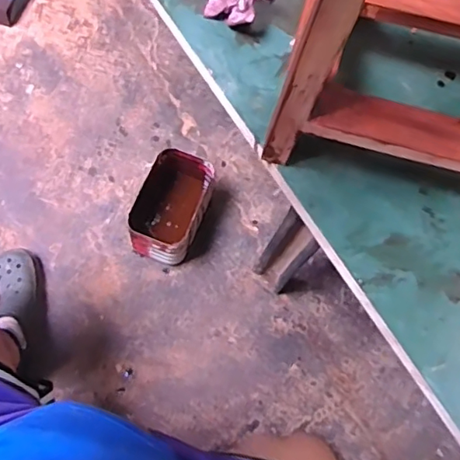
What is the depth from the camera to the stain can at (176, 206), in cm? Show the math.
Edge pixels: (193, 154), (146, 257)
Real span parallel to the image plane ≈ 19.8 cm
Apparent span = √((193 - 146)² + (257 - 154)²) = 113 px
Focal length ≈ 540 px
Depth = focal length · real span / apparent span = 540 · 19.8 / 113 = 94.6 cm
